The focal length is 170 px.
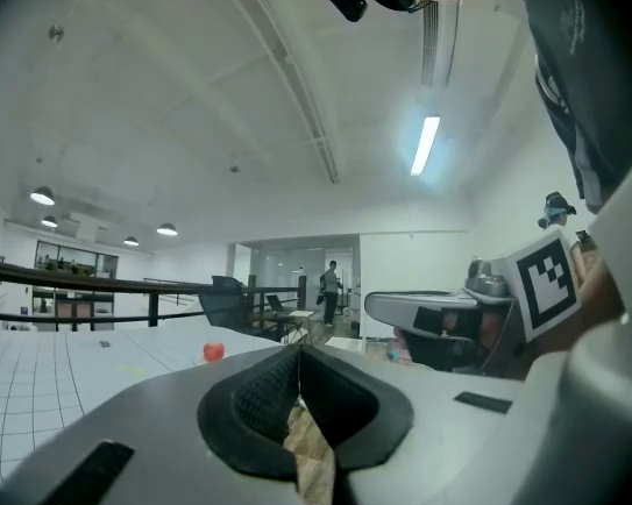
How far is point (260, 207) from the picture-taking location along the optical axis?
4136 mm

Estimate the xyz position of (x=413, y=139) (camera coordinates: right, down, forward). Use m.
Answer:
(1.732, -1.964, 2.602)

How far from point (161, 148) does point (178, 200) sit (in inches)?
78.47

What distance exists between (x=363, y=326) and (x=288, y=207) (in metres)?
3.047

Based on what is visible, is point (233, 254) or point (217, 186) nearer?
point (217, 186)

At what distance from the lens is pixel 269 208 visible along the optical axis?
4085mm

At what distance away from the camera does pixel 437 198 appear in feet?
10.983

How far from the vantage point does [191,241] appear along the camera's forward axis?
14.523 feet

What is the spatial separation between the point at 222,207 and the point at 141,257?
390.4cm

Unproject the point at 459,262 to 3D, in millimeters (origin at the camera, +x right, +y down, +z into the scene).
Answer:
(2912, 182, 3097)

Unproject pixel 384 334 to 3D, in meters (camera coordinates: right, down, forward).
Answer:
(1.355, 1.576, 3.144)

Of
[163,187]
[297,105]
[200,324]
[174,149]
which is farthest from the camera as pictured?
[163,187]

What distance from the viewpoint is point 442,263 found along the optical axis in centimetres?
317.7

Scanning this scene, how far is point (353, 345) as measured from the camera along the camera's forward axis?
1.785 m

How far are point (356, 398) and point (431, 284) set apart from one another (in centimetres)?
389.7

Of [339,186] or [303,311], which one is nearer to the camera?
[303,311]

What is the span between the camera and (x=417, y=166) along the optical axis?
243.1 centimetres

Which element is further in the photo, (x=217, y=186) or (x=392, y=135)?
(x=217, y=186)

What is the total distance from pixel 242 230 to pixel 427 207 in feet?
14.006

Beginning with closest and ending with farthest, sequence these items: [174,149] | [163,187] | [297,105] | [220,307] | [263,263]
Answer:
[220,307]
[297,105]
[174,149]
[163,187]
[263,263]

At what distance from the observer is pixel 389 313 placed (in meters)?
0.164

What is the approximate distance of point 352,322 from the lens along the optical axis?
3720 mm

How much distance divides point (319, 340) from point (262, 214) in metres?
3.123
